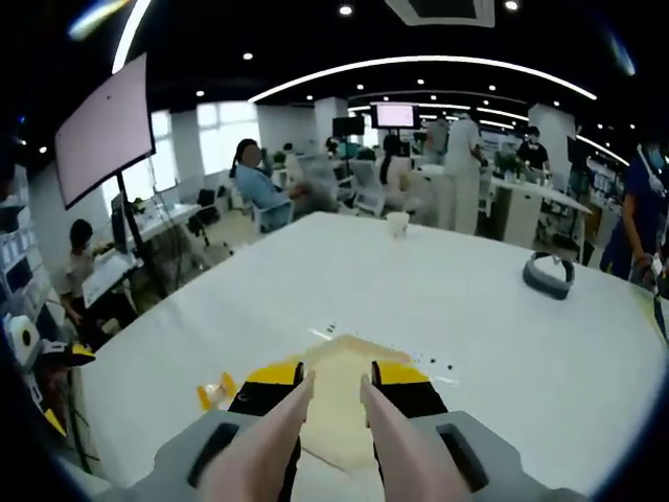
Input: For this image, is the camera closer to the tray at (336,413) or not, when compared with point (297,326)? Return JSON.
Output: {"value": true}
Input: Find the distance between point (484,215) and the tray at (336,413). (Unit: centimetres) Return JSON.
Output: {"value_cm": 245.6}
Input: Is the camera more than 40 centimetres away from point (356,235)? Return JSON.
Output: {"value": true}
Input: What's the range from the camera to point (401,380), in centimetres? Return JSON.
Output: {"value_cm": 8.3}
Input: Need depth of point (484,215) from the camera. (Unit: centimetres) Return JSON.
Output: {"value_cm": 199.8}
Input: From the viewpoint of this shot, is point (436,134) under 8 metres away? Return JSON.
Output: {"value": true}
